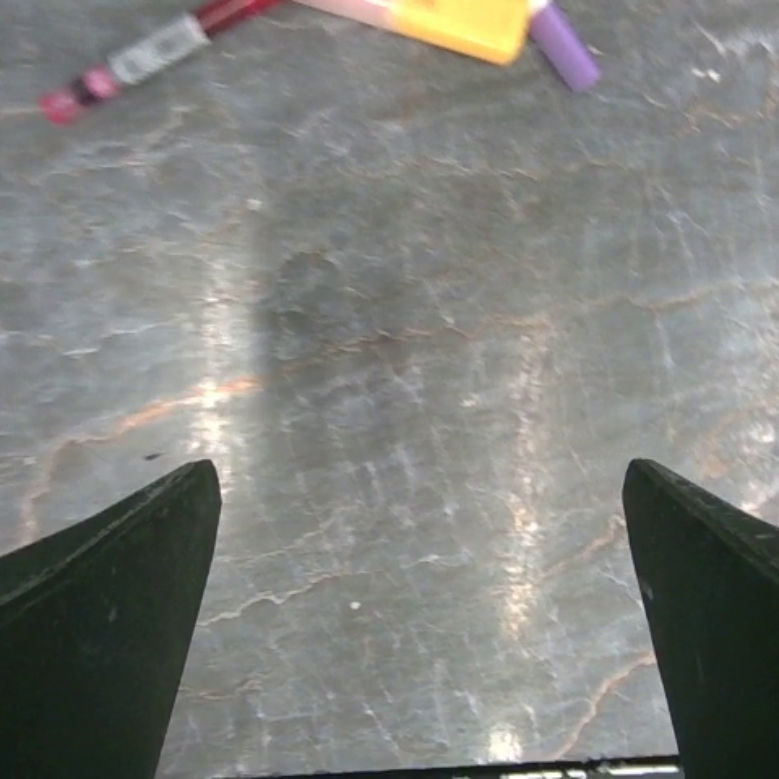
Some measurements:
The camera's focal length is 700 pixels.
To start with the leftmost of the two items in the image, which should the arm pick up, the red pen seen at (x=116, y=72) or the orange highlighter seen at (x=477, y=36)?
The red pen.
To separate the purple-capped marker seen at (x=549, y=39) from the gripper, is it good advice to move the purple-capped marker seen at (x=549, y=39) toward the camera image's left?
No.
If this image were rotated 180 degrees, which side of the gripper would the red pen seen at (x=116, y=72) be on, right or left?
Right.
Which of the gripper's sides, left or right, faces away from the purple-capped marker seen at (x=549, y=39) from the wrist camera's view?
Left.
